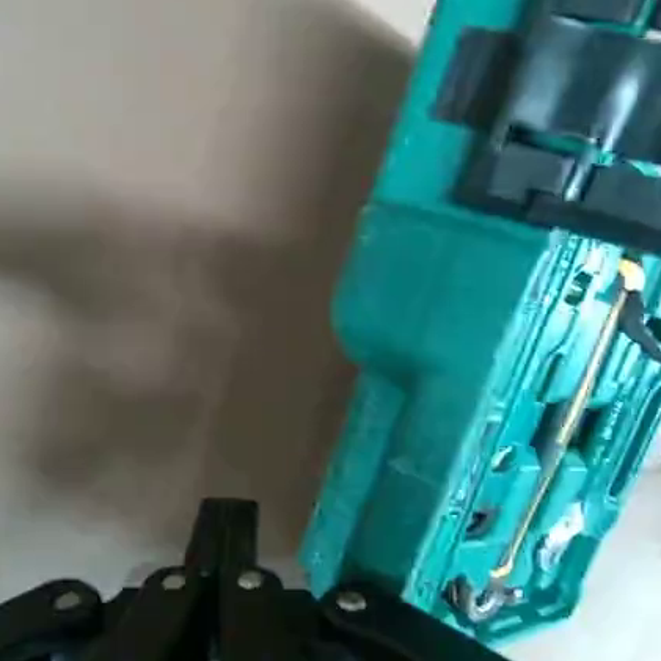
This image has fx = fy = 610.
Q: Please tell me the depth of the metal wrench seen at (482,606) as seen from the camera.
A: approximately 42.9 cm
